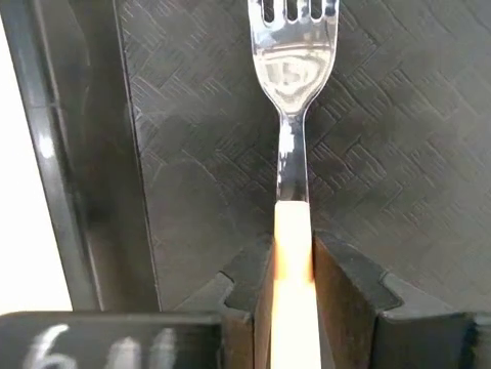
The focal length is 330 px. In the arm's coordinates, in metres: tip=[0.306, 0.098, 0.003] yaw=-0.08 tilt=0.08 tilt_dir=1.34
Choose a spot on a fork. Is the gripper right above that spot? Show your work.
Fork: pixel (293, 62)
Spot straight below the gripper: (297, 245)
Gap right in the picture ≈ -0.003 m
Gap up in the picture ≈ 0.057 m
Picture right, in the arm's axes = (cos(yaw), sin(yaw)) = (cos(-0.08), sin(-0.08)) = (0.997, -0.080)
Picture up, in the arm's axes = (-sin(yaw), cos(yaw)) = (0.080, 0.997)
Move = gap right · picture right + gap up · picture up = -0.003 · (0.997, -0.080) + 0.057 · (0.080, 0.997) = (0.002, 0.057) m
Target = tip + move = (0.306, 0.098) + (0.002, 0.057) = (0.308, 0.155) m
Length of the move = √(0.002² + 0.057²) = 0.057 m
Lined up (within 0.02 m)? 0.057 ≥ 0.02, so no
